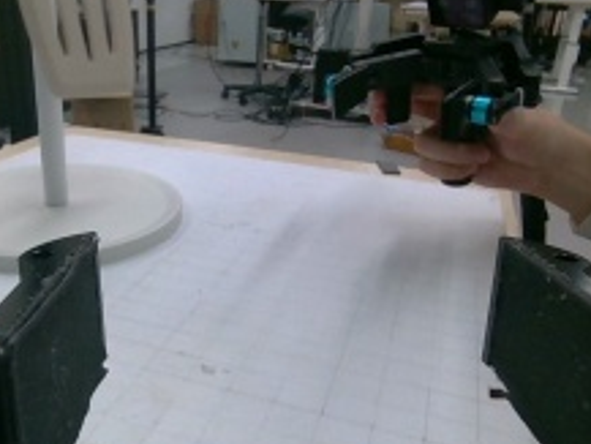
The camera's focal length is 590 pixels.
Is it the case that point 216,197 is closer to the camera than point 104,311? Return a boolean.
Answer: false
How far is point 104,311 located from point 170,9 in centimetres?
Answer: about 525.9 cm
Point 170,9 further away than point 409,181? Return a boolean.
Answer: true
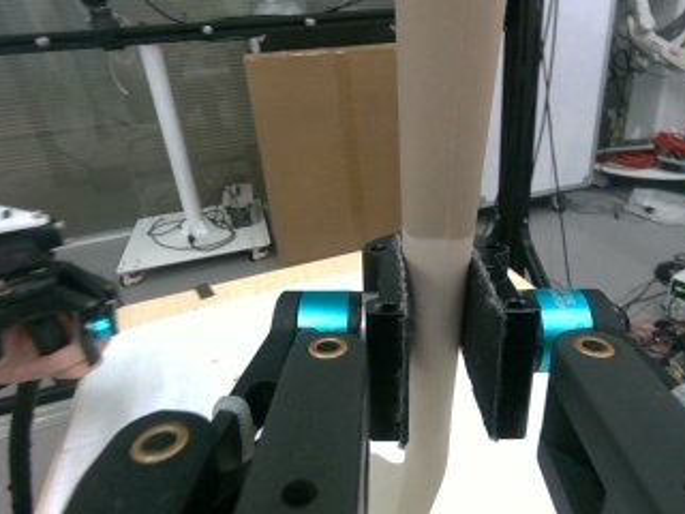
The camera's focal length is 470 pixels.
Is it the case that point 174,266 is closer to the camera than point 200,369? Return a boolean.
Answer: false
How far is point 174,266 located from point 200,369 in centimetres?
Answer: about 180.1 cm
